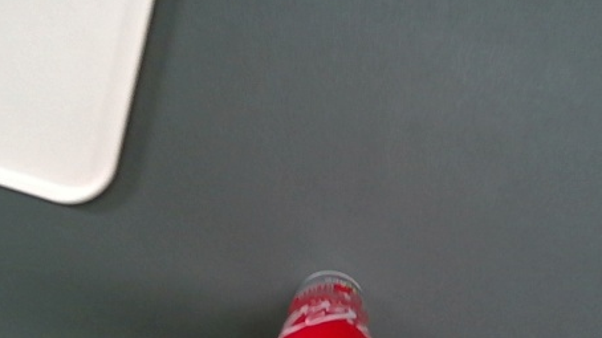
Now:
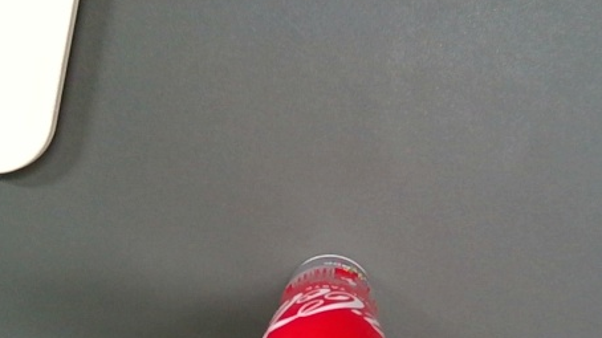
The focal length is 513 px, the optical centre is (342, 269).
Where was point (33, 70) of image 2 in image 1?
[101, 121]
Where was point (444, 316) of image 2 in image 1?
[425, 322]
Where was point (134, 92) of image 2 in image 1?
[180, 138]
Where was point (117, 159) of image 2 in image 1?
[164, 191]
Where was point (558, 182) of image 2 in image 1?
[520, 217]
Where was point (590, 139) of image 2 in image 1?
[546, 183]
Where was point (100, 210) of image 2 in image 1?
[149, 231]
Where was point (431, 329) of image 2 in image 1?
[414, 333]
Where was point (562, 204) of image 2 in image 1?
[523, 235]
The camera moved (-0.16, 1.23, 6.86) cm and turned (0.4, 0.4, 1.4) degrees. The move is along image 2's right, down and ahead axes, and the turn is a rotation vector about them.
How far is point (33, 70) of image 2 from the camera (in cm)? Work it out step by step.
Match in image 1: (101, 121)
Lens distortion: small
Corrected for the turn = (101, 121) rotated by (-0.4, -0.4, -1.4) degrees = (94, 130)
Parallax in x = 94 − 33 = 61 px
Pixels from centre = 94 − 342 = -248 px
Depth = (focal length × move right − pixels from centre × move ahead) ÷ parallax = (513 × (-0.16) − (-248) × 6.86) ÷ 61 = (-82.08 − (-1701.28)) ÷ 61 = 1619.2 ÷ 61 = 26.5 cm
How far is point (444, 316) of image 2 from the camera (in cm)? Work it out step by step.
Match in image 1: (425, 322)
Lens distortion: small
Corrected for the turn = (425, 322) rotated by (-0.4, -0.4, -1.4) degrees = (423, 324)
Parallax in x = 423 − 444 = -21 px
Pixels from centre = 423 − 342 = 81 px
Depth = (focal length × move right − pixels from centre × move ahead) ÷ parallax = (513 × (-0.16) − 81 × 6.86) ÷ (-21) = (-82.08 − 555.66) ÷ (-21) = -637.74 ÷ (-21) = 30.4 cm
